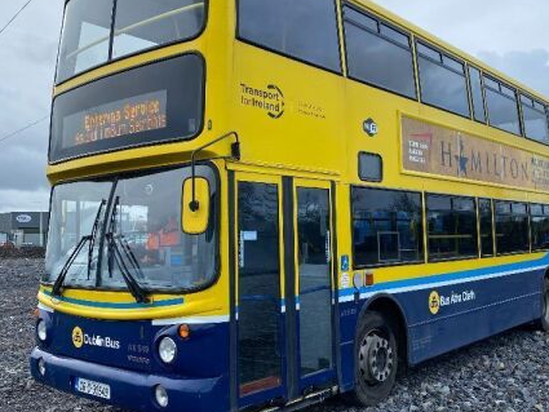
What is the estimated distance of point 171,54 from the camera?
5432 millimetres

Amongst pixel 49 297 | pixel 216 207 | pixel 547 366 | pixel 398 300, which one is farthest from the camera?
pixel 547 366

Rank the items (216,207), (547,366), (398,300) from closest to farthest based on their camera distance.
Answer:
(216,207) < (398,300) < (547,366)

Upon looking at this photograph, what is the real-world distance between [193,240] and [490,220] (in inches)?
243

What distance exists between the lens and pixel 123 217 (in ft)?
18.1

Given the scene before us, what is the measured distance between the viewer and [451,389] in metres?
7.63

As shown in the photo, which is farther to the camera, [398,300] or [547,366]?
[547,366]

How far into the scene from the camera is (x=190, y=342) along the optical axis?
4948mm

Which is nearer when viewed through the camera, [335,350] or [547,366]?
[335,350]

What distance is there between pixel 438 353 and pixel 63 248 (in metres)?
4.87

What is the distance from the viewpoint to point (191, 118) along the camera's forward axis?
526cm

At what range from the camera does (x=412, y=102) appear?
8007mm

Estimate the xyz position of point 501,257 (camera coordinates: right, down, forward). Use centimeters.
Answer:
(368, 84, 1006)

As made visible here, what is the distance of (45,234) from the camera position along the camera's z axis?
658 centimetres

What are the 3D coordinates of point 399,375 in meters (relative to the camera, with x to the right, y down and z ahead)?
(1.69, 2.28, 8.43)

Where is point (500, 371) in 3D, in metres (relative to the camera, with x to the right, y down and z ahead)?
(3.12, 2.28, 8.62)

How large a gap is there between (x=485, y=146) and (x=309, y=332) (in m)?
5.27

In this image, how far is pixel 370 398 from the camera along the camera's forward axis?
6.82 meters

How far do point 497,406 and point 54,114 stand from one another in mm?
5791

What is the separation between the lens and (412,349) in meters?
7.54

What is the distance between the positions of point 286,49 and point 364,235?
7.33 ft

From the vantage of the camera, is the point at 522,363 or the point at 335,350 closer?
the point at 335,350

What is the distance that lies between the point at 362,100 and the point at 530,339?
641cm
